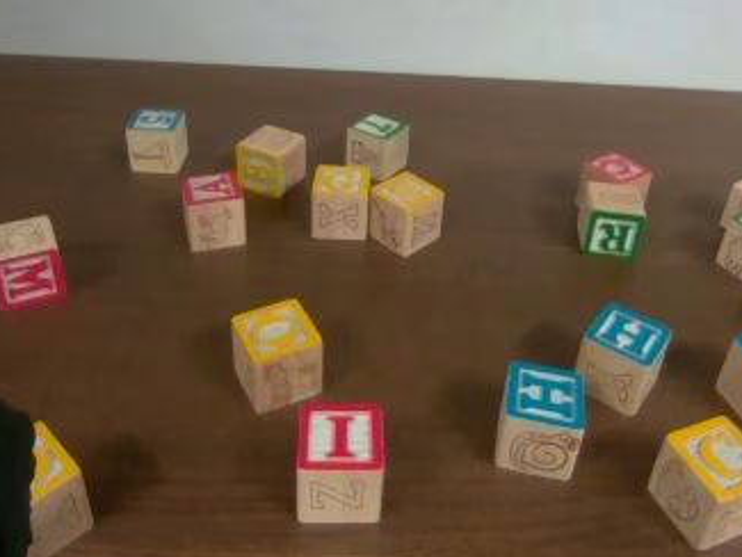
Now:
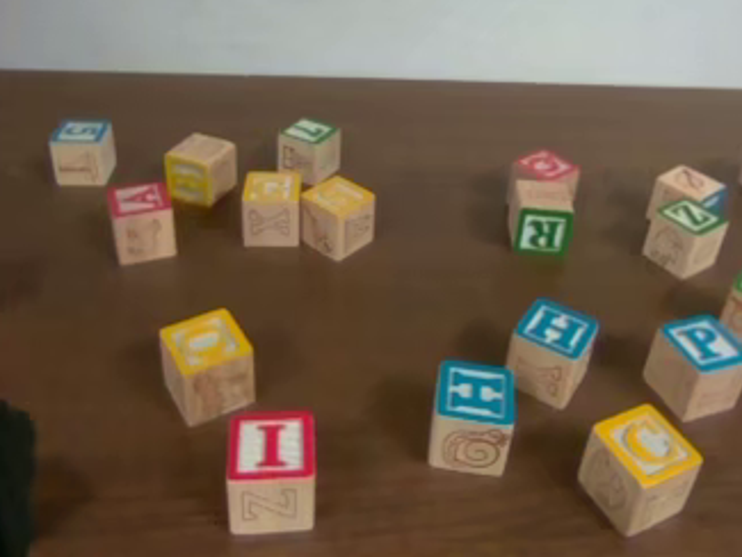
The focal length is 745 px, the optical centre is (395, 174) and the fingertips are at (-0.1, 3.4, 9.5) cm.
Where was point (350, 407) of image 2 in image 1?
[417, 403]
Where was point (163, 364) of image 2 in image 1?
[233, 350]
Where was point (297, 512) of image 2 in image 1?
[364, 504]
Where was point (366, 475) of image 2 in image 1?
[433, 472]
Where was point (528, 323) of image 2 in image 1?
[599, 327]
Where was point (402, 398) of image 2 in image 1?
[470, 396]
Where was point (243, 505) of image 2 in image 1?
[311, 494]
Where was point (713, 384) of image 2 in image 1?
out of view
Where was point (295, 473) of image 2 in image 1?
[364, 466]
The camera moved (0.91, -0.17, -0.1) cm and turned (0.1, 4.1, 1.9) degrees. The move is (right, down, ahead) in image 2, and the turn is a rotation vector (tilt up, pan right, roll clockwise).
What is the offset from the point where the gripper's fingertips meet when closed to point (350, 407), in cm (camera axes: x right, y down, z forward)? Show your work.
Same point in image 1: (417, 403)
Lens distortion: small
With the camera's turn undone = (417, 403) rotated by (-0.1, -4.1, -1.9) degrees = (371, 404)
Shift in x = 371 - 350 = 21 px
Pixels from centre = 371 - 395 = -24 px
Depth = (focal length * move right - pixels from centre * move ahead) / shift = (745 * 0.91 - (-24) * (-0.1)) / 21 = (677.95 - 2.4) / 21 = 675.55 / 21 = 32.2 cm
Right of the camera = (x - centre x) * depth / focal length = (350 - 395) * 32.2 / 745 = -1.9 cm
Down from the camera = (y - centre y) * depth / focal length = (407 - 174) * 32.2 / 745 = 10.1 cm
From the fingertips = (right, down, depth) - fingertips = (-1.9, 10.1, 32.2) - (-0.1, 3.4, 9.5) = (-1.8, 6.7, 22.7) cm
Between the fingers? no
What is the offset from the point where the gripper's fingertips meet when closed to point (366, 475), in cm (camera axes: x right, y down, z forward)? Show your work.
Same point in image 1: (433, 472)
Lens distortion: small
With the camera's turn undone = (433, 472) rotated by (-0.1, -4.1, -1.9) degrees = (390, 473)
Shift in x = 390 - 366 = 24 px
Pixels from centre = 390 - 395 = -5 px
Depth = (focal length * move right - pixels from centre * move ahead) / shift = (745 * 0.91 - (-5) * (-0.1)) / 24 = (677.95 - 0.5) / 24 = 677.45 / 24 = 28.2 cm
Right of the camera = (x - centre x) * depth / focal length = (366 - 395) * 28.2 / 745 = -1.1 cm
Down from the camera = (y - centre y) * depth / focal length = (475 - 174) * 28.2 / 745 = 11.4 cm
From the fingertips = (right, down, depth) - fingertips = (-1.1, 11.4, 28.2) - (-0.1, 3.4, 9.5) = (-1.0, 8.0, 18.7) cm
Between the fingers? no
